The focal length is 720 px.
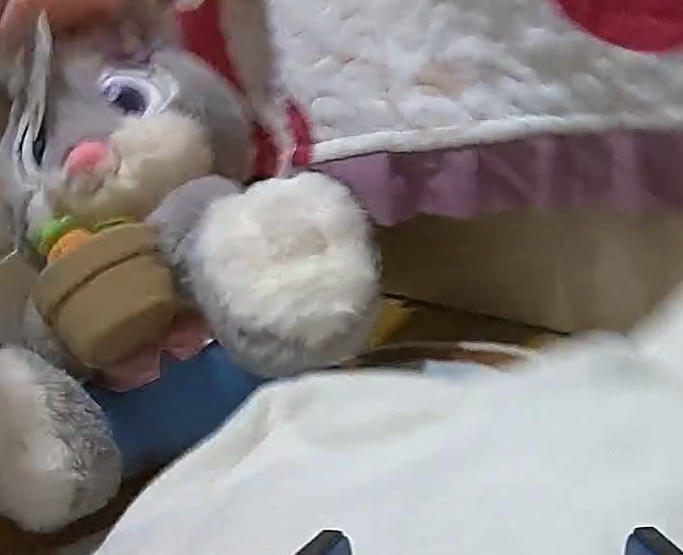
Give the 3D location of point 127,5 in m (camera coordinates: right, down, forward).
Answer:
(-0.146, -0.179, 0.437)

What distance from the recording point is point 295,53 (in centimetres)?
38.4

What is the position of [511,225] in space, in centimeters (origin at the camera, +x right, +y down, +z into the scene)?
(9.7, -3.1, 41.0)

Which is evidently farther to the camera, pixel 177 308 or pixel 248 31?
pixel 248 31

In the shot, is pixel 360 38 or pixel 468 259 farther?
pixel 468 259

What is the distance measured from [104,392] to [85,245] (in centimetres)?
9.2

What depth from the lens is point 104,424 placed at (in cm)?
40.6

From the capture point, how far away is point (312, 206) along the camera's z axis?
36.3 cm

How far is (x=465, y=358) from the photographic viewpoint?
1.392 ft

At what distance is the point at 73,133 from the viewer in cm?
40.4

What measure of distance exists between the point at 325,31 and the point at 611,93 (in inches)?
6.22

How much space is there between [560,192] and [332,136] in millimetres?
123

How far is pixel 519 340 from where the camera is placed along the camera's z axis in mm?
425

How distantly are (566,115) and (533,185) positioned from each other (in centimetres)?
4.7

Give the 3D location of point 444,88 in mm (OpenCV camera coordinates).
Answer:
(49, -96, 356)

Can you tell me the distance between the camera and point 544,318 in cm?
41.9

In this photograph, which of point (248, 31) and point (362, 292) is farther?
point (248, 31)

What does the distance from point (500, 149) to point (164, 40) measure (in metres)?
0.239

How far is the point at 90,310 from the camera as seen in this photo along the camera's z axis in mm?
369

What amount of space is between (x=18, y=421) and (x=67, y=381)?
3.8cm

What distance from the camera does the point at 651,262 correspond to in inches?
12.47
